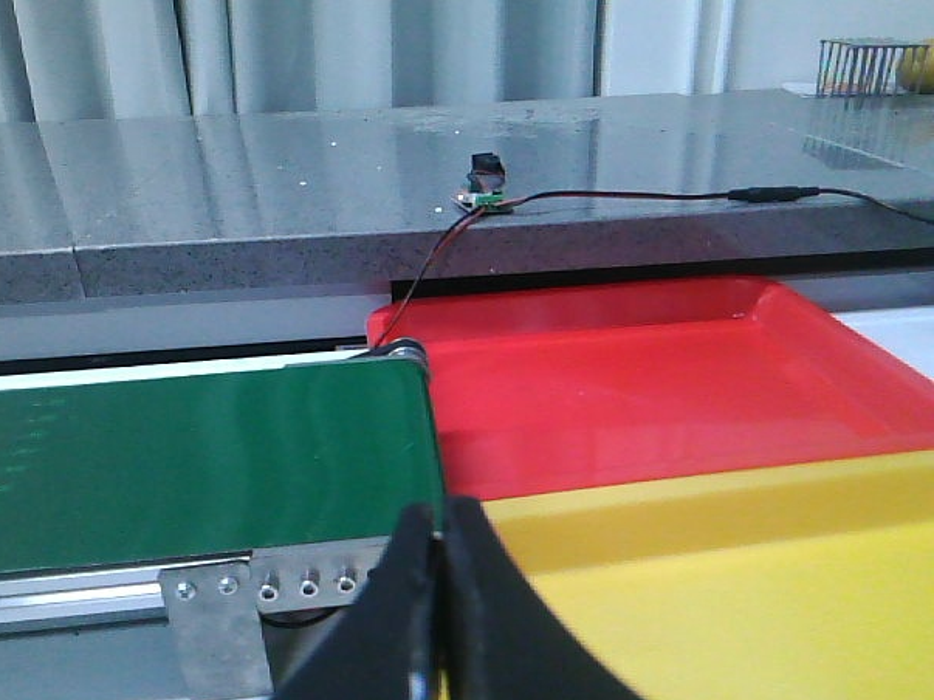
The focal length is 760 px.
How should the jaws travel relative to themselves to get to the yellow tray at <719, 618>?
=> Right: 0.121 meters, down: 0.156 meters, forward: 0.177 meters
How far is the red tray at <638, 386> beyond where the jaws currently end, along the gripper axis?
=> 0.388 meters
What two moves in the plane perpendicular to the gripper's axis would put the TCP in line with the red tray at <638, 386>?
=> Right: 0.135 meters, down: 0.136 meters
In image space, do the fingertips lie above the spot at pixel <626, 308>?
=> No
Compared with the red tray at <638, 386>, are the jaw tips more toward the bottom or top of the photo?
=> Bottom
